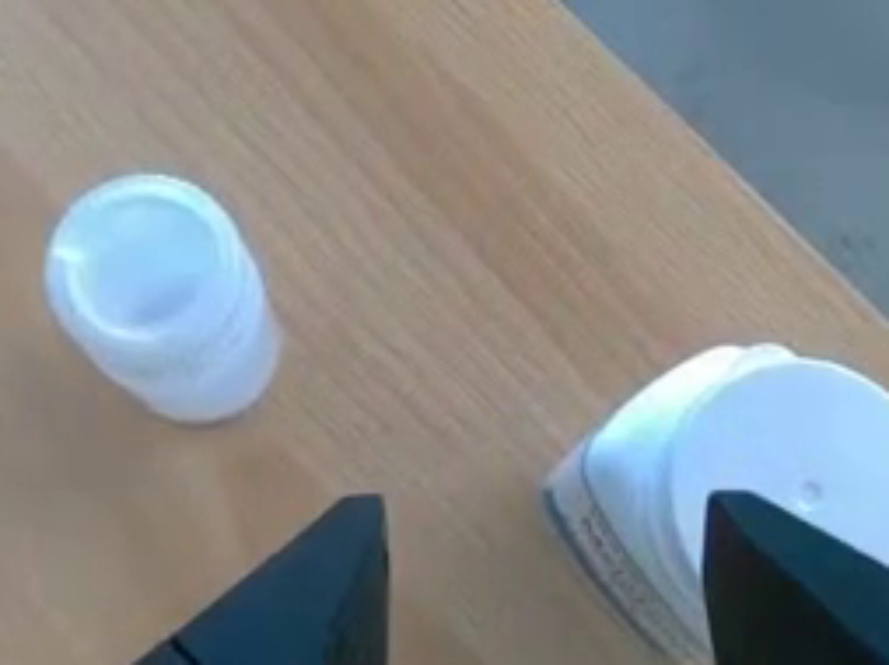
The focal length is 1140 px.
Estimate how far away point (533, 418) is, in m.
0.241
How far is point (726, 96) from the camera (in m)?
1.340
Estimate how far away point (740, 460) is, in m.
0.155
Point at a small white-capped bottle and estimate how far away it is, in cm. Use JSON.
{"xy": [159, 295], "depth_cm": 18.0}
